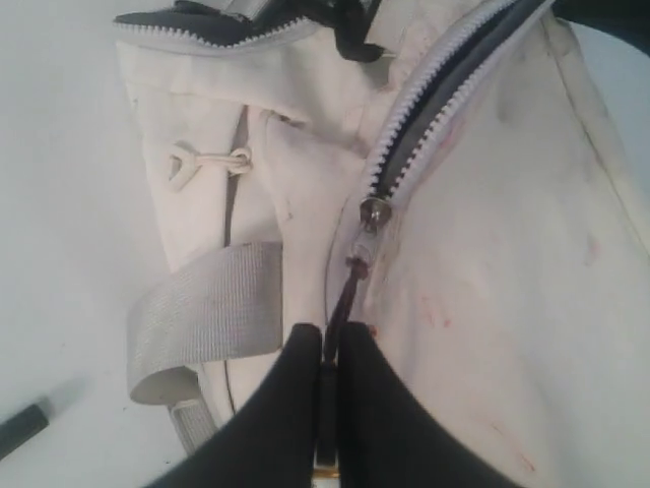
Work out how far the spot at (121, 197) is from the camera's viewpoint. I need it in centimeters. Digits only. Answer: 28.3
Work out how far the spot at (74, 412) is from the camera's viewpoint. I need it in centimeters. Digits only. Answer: 25.2
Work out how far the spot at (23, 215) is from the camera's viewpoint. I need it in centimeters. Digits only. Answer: 26.0
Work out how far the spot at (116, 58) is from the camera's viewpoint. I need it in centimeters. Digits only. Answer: 29.6
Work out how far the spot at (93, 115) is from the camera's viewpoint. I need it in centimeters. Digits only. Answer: 28.6
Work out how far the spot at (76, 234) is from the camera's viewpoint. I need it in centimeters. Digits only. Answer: 26.9
